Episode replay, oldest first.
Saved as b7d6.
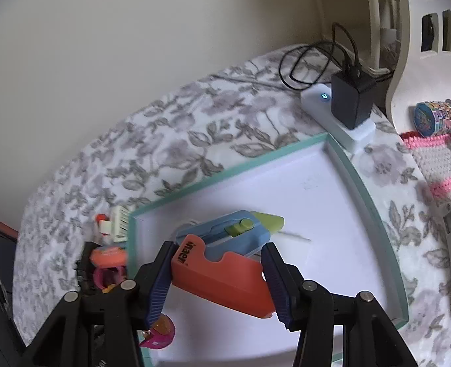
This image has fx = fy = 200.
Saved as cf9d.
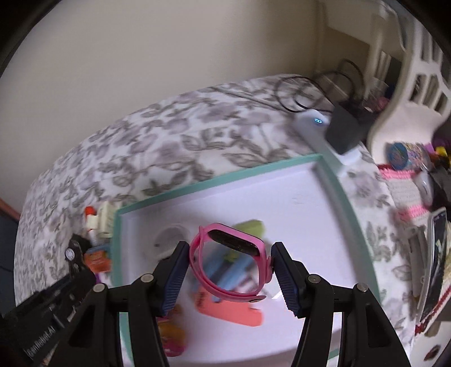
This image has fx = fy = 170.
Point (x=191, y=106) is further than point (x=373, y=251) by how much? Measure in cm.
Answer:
around 17.5 centimetres
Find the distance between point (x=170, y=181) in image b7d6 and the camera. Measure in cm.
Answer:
around 30.2 centimetres
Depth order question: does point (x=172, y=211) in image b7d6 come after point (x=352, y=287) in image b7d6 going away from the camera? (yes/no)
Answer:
yes
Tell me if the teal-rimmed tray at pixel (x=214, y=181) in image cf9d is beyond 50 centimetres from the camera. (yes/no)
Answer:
no
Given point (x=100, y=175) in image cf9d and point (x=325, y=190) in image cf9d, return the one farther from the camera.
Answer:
point (x=100, y=175) in image cf9d
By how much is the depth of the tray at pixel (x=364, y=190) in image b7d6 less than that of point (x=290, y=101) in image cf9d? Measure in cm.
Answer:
12.0 centimetres
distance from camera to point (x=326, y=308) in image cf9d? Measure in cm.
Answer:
around 5.2 centimetres
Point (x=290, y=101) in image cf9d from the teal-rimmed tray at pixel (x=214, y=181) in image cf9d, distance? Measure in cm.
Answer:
around 24.3 centimetres
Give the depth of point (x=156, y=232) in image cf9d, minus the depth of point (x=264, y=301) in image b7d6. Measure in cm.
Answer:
12.5 centimetres
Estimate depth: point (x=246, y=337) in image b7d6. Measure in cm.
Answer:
around 16.7 centimetres
